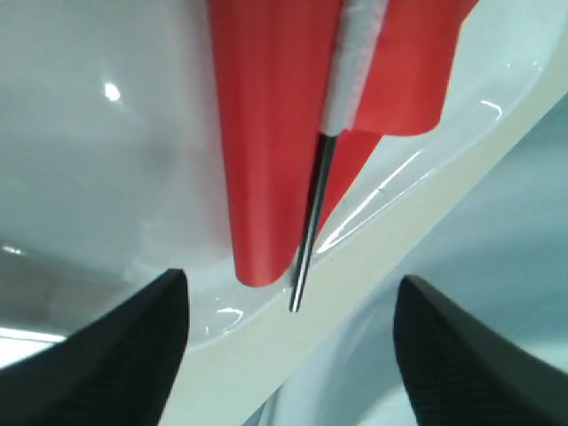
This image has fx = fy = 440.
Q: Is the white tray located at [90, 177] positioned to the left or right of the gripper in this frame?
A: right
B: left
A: B
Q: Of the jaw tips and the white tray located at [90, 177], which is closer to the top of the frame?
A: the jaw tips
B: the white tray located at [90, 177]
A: B
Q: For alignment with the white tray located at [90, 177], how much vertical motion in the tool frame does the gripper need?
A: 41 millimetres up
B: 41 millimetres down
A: A
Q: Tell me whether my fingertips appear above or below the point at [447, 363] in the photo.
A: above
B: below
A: A
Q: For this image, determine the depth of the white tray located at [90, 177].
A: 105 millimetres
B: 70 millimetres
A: A
